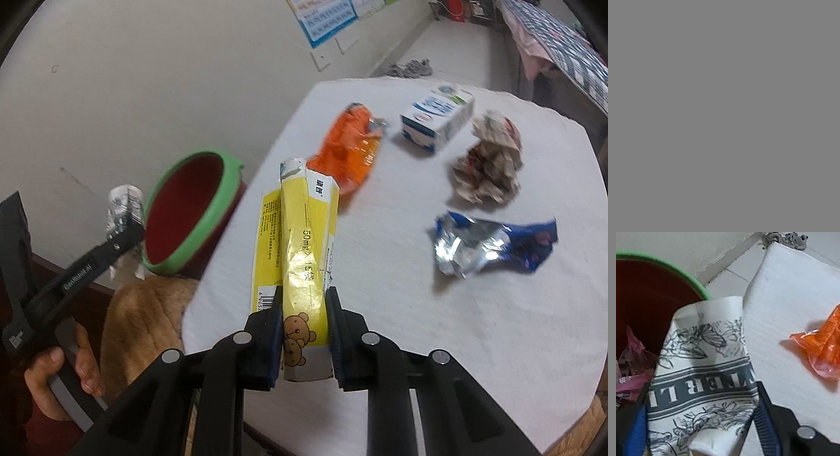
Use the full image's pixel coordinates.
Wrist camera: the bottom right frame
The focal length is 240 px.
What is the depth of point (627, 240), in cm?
49.7
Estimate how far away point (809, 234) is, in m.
1.467
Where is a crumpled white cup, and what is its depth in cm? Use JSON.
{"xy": [702, 390], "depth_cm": 10.2}
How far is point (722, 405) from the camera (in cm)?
10.0
